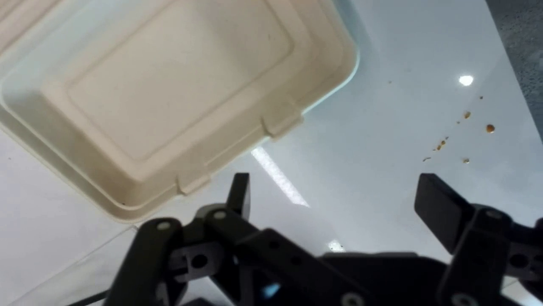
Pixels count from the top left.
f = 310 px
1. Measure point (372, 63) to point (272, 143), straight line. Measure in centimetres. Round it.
10 cm.
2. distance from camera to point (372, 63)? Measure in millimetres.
248 mm.
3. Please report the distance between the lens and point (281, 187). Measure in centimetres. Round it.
28 cm.
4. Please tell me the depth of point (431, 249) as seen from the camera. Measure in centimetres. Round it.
31 cm.
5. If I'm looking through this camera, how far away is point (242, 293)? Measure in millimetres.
99 mm.
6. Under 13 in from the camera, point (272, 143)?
Yes.
